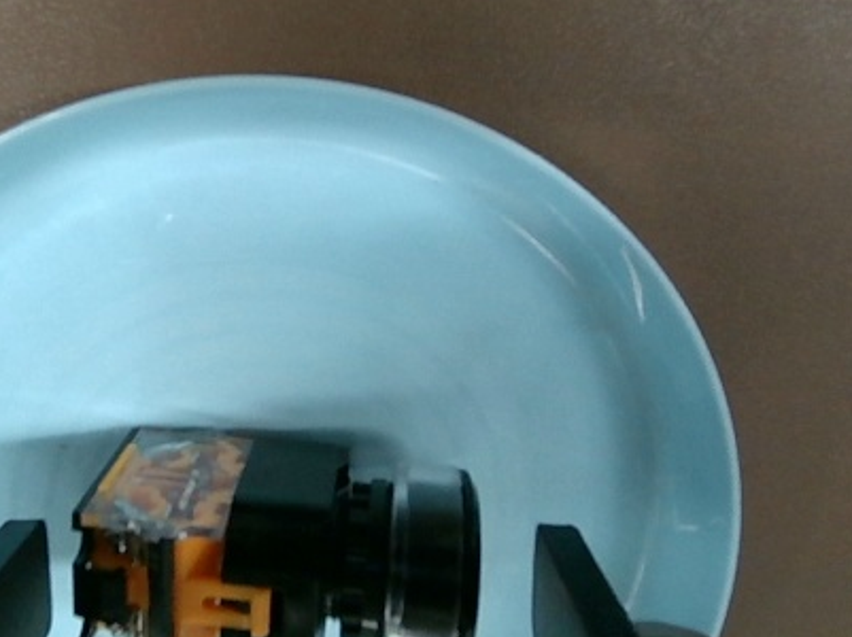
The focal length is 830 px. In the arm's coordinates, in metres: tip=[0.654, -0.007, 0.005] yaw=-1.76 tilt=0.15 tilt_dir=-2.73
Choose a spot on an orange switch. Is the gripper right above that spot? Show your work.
Orange switch: pixel (270, 557)
Going straight down, the gripper lands at: (290, 568)
Gap right in the picture ≈ -0.004 m
Gap up in the picture ≈ 0.020 m
Picture right, in the arm's axes = (cos(yaw), sin(yaw)) = (cos(-1.76), sin(-1.76)) = (-0.188, -0.982)
Picture up, in the arm's axes = (-sin(yaw), cos(yaw)) = (0.982, -0.188)
Move = gap right × picture right + gap up × picture up = -0.004 × (-0.188, -0.982) + 0.020 × (0.982, -0.188) = (0.020, 0.000) m
Goal = tip + move = (0.654, -0.007) + (0.020, 0.000) = (0.674, -0.007) m
Length of the move = √(0.020² + 0.000²) = 0.02000 m
Lined up (within 0.02 m)? 0.02000 ≥ 0.02, so no
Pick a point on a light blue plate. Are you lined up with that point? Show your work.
Light blue plate: pixel (253, 228)
Going straight down, the gripper lands at: (290, 568)
Gap right in the picture ≈ -0.005 m
Gap up in the picture ≈ 0.069 m
Picture right, in the arm's axes = (cos(yaw), sin(yaw)) = (cos(-1.76), sin(-1.76)) = (-0.188, -0.982)
Picture up, in the arm's axes = (-sin(yaw), cos(yaw)) = (0.982, -0.188)
Move = gap right × picture right + gap up × picture up = -0.005 × (-0.188, -0.982) + 0.069 × (0.982, -0.188) = (0.069, -0.008) m
Goal = tip + move = (0.654, -0.007) + (0.069, -0.008) = (0.723, -0.015) m
Length of the move = √(0.069² + (-0.008)²) = 0.069 m
Lined up (within 0.02 m)? 0.069 ≥ 0.02, so no
